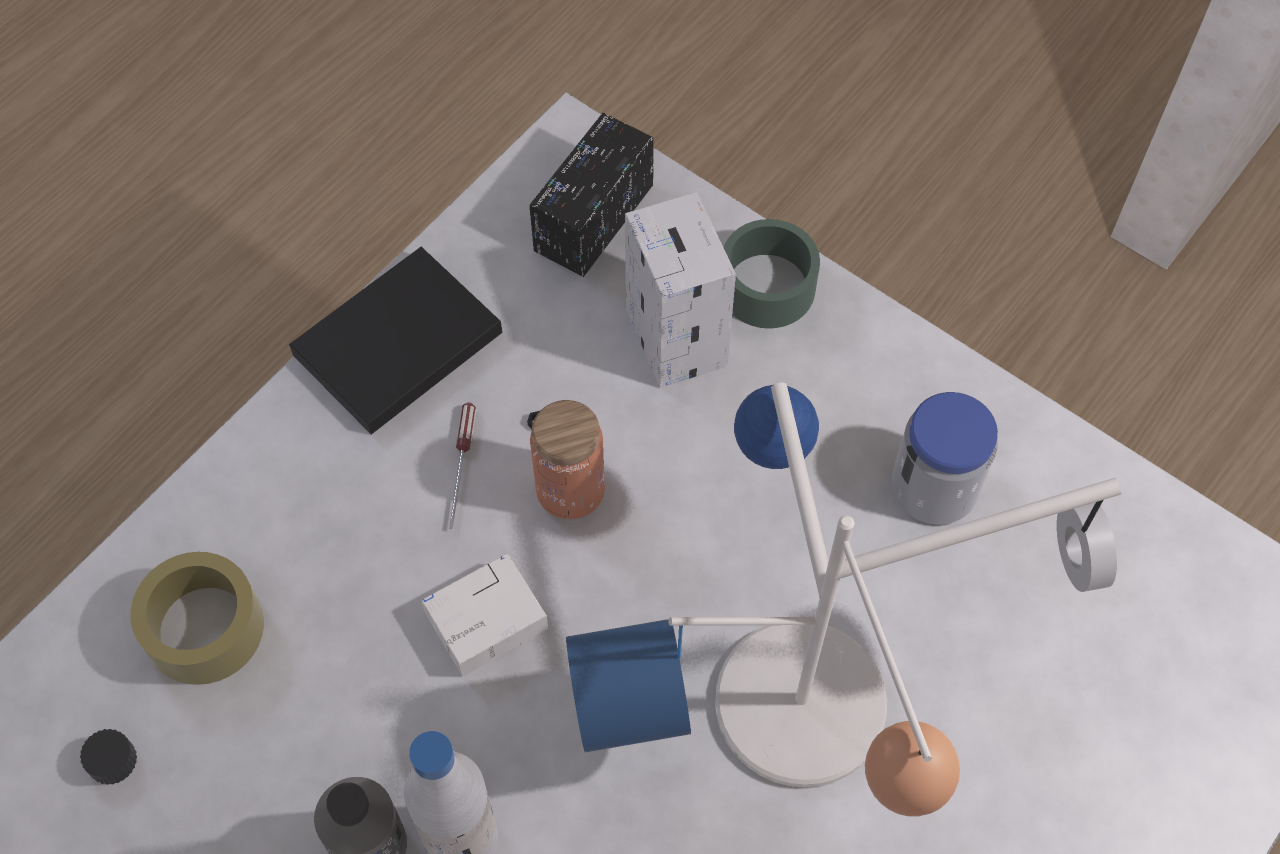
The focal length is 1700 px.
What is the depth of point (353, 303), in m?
1.600
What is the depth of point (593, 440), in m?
1.422
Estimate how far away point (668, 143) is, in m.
2.703
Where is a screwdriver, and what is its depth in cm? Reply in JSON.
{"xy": [463, 445], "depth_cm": 154.0}
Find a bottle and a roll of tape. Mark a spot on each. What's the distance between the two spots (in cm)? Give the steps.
Bottle: at (359, 819), depth ~ 127.2 cm
Roll of tape: at (1087, 548), depth ~ 120.2 cm
Gap in the image plane ~ 56.7 cm
Depth gap = 127.2 - 120.2 = 7.0 cm
Distance = sqrt(gap in the image plane**2 + depth gap**2) = sqrt(56.7**2 + 7.0**2) = 57.1 cm
